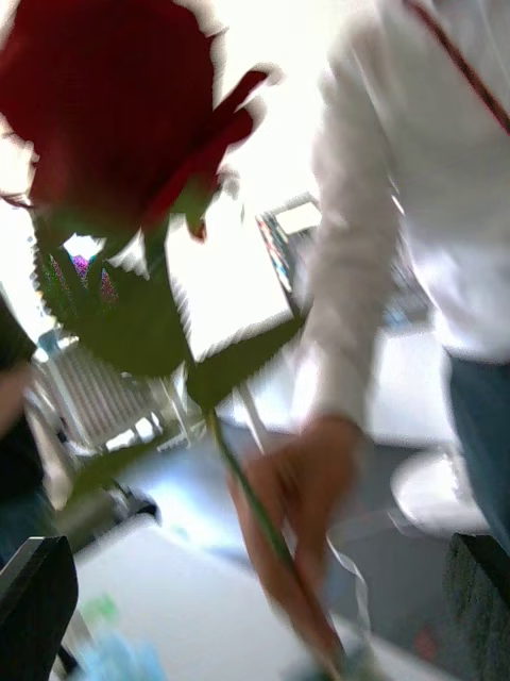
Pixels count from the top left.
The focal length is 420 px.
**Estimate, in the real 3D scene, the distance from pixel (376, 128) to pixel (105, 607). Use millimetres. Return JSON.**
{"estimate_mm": 895}

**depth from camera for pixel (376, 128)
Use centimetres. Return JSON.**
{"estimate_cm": 57.8}

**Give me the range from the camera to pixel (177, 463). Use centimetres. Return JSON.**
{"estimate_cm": 345.9}

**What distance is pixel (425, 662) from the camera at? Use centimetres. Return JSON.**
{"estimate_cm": 119.7}

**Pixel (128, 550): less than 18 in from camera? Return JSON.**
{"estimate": false}

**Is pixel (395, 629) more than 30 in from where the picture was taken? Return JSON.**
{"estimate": true}

